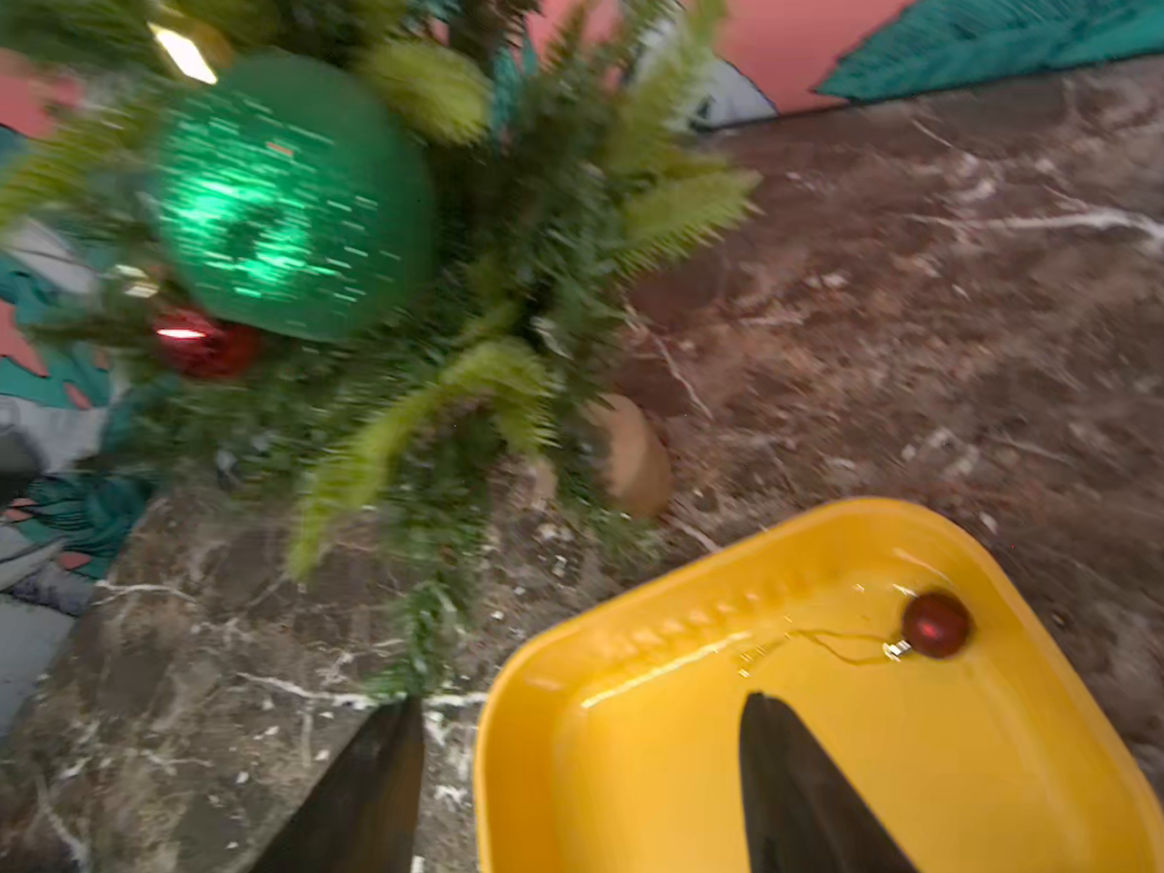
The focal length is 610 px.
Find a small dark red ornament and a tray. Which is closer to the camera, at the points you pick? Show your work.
Small dark red ornament: pixel (208, 349), depth ≈ 15.7 cm
Tray: pixel (977, 750), depth ≈ 26.5 cm
Compare the depths: 15.7 < 26.5
Closer: small dark red ornament
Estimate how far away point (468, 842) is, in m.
0.338
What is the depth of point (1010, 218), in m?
0.392
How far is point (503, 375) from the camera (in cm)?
17.9
